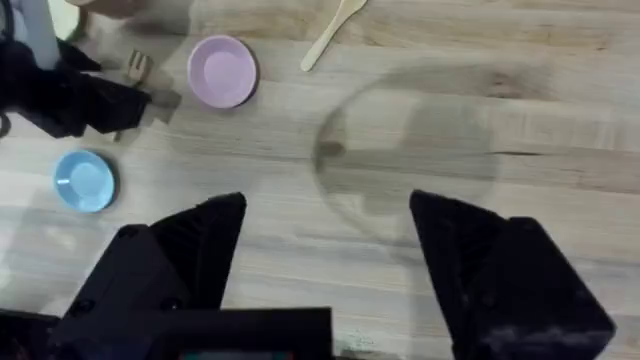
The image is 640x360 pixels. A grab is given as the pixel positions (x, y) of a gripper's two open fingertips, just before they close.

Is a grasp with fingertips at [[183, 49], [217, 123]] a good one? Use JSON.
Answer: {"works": false, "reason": "slips"}

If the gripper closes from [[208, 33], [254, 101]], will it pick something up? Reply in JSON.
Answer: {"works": true}

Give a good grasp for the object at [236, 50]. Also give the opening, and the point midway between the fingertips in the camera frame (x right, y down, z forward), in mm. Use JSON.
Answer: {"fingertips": [[217, 111], [233, 32]], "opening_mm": 90, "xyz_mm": [-113, -116, 416]}

